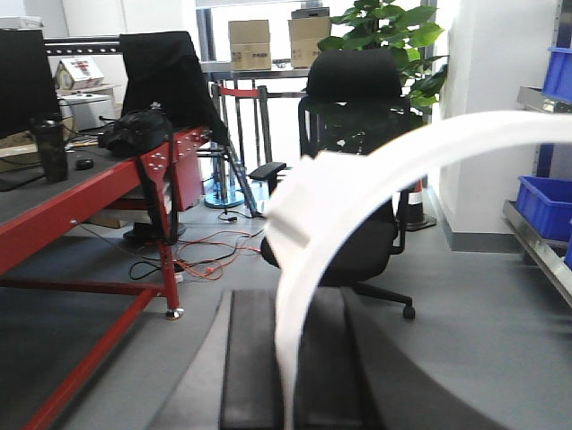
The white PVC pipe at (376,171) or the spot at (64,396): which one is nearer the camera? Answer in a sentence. In the depth comparison of the white PVC pipe at (376,171) and the spot at (64,396), the closer one is the white PVC pipe at (376,171).
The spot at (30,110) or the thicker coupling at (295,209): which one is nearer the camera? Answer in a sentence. In the depth comparison of the spot at (30,110) and the thicker coupling at (295,209), the closer one is the thicker coupling at (295,209).
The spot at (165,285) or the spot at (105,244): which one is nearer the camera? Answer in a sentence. In the depth comparison of the spot at (165,285) and the spot at (105,244), the closer one is the spot at (165,285).
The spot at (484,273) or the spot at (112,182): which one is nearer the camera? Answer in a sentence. In the depth comparison of the spot at (484,273) and the spot at (112,182), the closer one is the spot at (112,182).
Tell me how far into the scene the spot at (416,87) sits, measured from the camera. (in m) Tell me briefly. The camera depth at the spot at (416,87) is 2.57 m.
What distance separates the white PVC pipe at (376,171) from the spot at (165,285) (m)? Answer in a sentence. Between the white PVC pipe at (376,171) and the spot at (165,285), the distance is 1.93 m.
